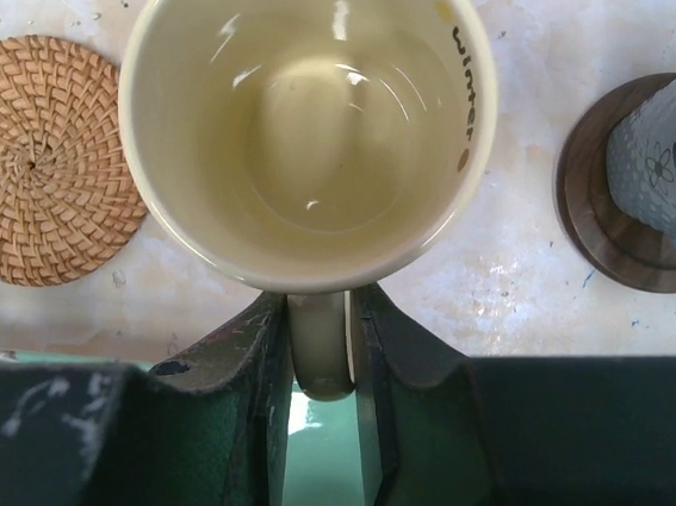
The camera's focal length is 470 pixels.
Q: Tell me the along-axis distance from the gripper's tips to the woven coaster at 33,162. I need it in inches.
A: 2.7 inches
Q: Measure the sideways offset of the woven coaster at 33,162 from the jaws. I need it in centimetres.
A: left: 12.7 centimetres
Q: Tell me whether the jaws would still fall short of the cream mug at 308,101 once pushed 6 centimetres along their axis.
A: no
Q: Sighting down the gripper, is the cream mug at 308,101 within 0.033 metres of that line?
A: no
